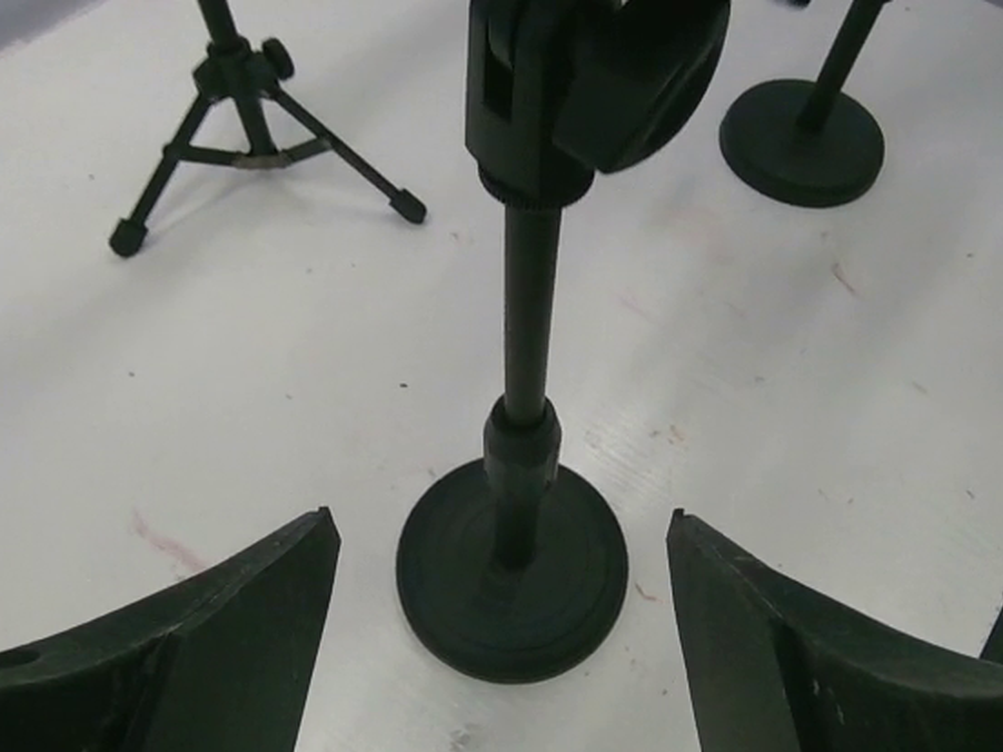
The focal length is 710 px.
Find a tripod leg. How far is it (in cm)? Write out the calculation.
Pixel: (129, 235)
Edge pixels: (119, 255), (199, 94)
Size in the image = √((199 − 119)² + (255 − 94)²) = 180 px
Actual size ≈ 10.3 cm
Distance from the camera = focal length × actual size / size in the image = 710 × 10.3 / 180 = 40.6 cm
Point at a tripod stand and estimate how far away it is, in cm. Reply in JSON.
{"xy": [238, 73], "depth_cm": 37.4}
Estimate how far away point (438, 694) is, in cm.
31.6
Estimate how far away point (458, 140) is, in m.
0.474
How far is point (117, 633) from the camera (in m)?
0.086
